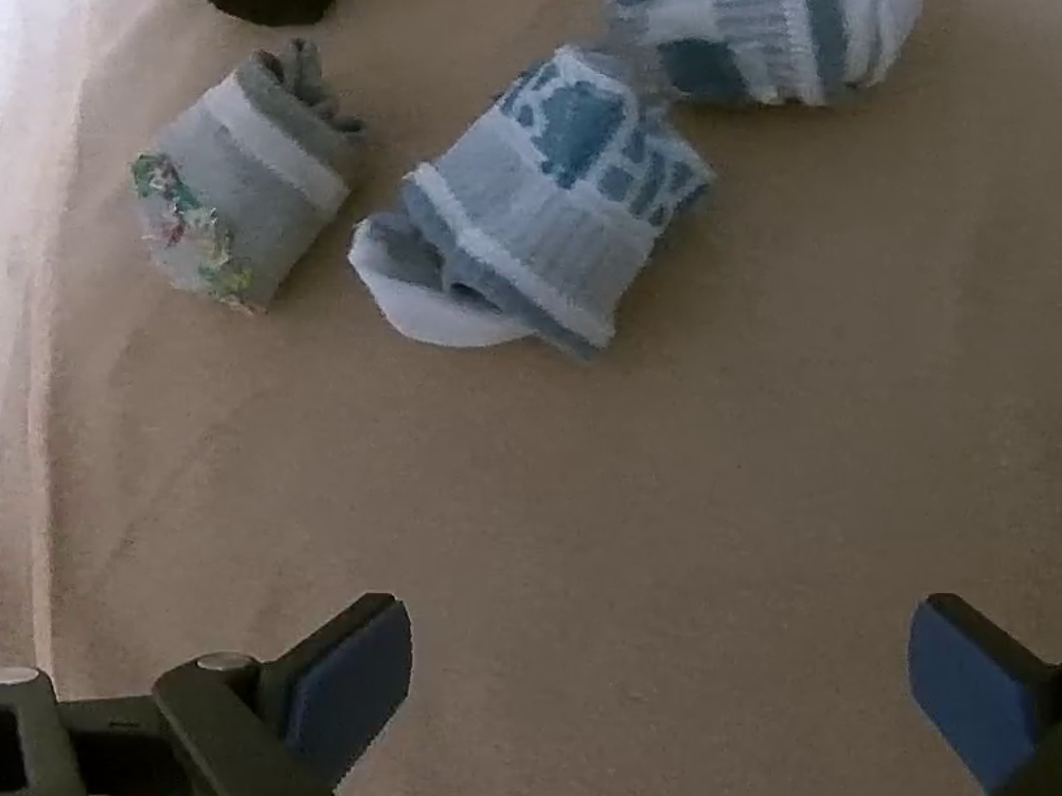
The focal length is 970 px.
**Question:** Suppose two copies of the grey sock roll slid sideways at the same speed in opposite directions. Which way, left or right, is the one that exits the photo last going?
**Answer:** right

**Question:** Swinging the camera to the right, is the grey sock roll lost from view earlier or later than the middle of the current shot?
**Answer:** earlier

